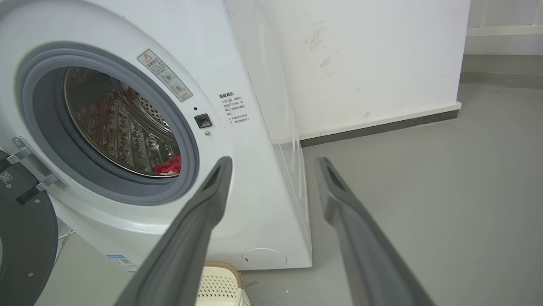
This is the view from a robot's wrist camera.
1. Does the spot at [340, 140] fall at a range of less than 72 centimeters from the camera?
No
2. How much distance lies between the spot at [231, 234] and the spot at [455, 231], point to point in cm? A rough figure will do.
58 centimeters
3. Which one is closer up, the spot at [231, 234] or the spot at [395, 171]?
The spot at [231, 234]
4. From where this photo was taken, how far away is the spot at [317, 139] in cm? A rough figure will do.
102 centimeters
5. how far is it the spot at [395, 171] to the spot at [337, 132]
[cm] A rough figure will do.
31 centimeters
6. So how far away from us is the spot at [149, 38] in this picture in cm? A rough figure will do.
27 centimeters
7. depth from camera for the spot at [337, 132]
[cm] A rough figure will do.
99 centimeters
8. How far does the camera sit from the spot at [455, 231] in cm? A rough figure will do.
53 centimeters
